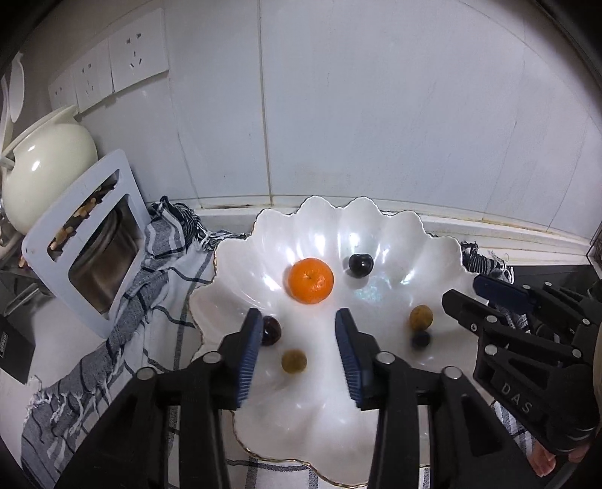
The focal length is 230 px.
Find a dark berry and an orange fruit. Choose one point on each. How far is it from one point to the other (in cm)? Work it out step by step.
Dark berry: at (360, 263), depth ≈ 25.4 cm
Orange fruit: at (310, 275), depth ≈ 22.4 cm
Gap in the image plane ≈ 5.9 cm
Depth gap = 25.4 - 22.4 = 3.0 cm
Total distance = √(gap in the image plane² + depth gap²) = √(5.9² + 3.0²) = 6.6 cm
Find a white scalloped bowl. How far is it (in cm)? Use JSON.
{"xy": [306, 418], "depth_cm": 15.2}
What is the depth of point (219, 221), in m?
0.303
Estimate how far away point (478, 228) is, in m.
0.288
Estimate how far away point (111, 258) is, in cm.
22.6
